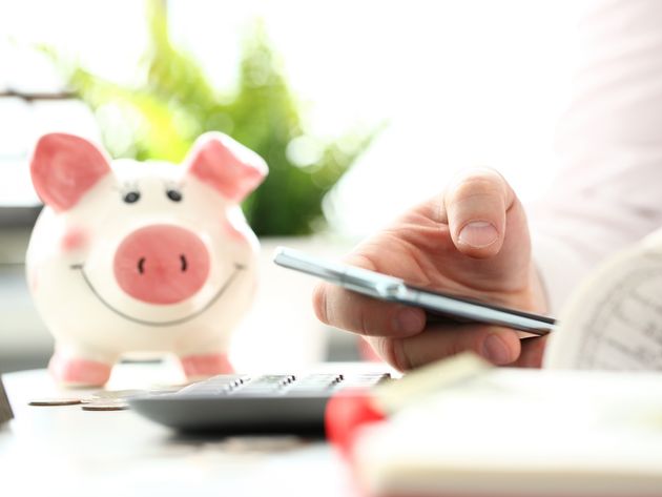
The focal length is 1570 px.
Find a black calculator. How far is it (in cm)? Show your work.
Pixel: (254, 402)
Edge pixels: (135, 411), (389, 379)
Size in pixels = √((389 − 135)² + (411 − 379)²) = 256 px
True size ≈ 9.7 cm
Depth = focal length × true size ÷ size in pixels = 1570 × 9.7 ÷ 256 = 59.5 cm
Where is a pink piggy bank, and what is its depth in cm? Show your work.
Pixel: (142, 254)
Edge pixels: (49, 370), (234, 141)
Size in pixels = √((234 − 49)² + (370 − 141)²) = 294 px
True size ≈ 16.4 cm
Depth = focal length × true size ÷ size in pixels = 1570 × 16.4 ÷ 294 = 87.6 cm
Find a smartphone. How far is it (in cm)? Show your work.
Pixel: (412, 293)
Edge pixels: (273, 257), (553, 329)
Size in pixels = √((553 − 273)² + (329 − 257)²) = 289 px
True size ≈ 12.2 cm
Depth = focal length × true size ÷ size in pixels = 1570 × 12.2 ÷ 289 = 66.3 cm
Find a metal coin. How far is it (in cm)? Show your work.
Pixel: (56, 401)
Edge pixels: (27, 402), (82, 400)
Size in pixels = √((82 − 27)² + (402 − 400)²) = 55 px
True size ≈ 2.6 cm
Depth = focal length × true size ÷ size in pixels = 1570 × 2.6 ÷ 55 = 74.2 cm
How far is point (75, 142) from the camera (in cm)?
87.2
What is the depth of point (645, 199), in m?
1.067
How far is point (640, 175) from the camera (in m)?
1.077
